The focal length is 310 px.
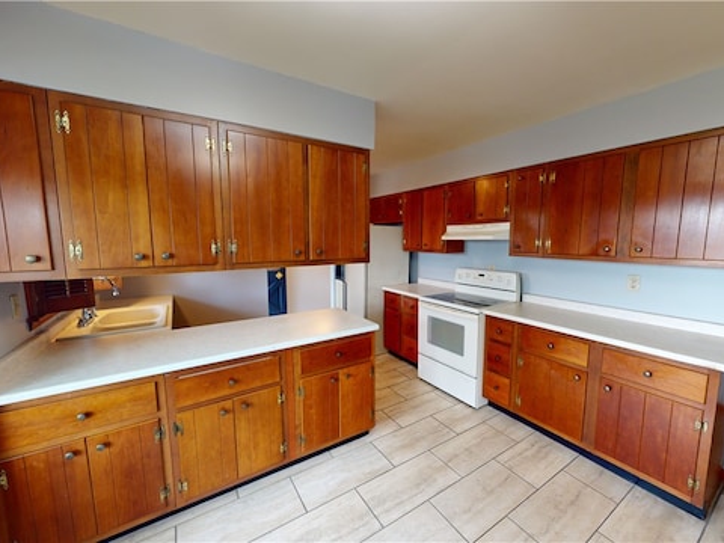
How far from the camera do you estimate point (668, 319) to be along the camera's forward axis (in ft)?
6.97

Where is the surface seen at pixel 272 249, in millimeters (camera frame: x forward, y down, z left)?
(2010, -141, 562)

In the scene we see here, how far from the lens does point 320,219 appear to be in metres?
2.16

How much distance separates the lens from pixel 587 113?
2256 mm

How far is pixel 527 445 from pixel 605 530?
2.32 ft

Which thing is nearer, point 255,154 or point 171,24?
point 171,24

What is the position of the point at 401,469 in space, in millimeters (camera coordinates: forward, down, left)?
(2100, 1346, -282)

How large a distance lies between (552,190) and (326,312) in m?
2.13

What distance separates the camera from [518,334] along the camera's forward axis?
250 cm

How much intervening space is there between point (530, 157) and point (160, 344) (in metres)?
3.13

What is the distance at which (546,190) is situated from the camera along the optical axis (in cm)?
252

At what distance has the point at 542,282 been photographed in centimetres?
287

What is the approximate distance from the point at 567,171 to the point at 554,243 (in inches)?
22.6

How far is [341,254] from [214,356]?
3.39ft

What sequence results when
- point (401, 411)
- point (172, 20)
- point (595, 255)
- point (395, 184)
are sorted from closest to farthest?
point (172, 20) < point (595, 255) < point (401, 411) < point (395, 184)

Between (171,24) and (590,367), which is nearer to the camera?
(171,24)

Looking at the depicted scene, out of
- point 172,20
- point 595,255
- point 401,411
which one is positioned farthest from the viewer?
point 401,411

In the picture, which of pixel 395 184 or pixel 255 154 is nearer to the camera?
pixel 255 154

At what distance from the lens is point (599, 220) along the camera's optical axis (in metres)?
2.22

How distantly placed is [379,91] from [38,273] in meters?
2.09

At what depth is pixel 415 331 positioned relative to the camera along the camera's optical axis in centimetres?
362

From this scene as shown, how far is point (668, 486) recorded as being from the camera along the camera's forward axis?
1723 mm

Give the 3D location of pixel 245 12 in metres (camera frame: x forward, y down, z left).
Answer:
(1.40, -1.15, 0.51)
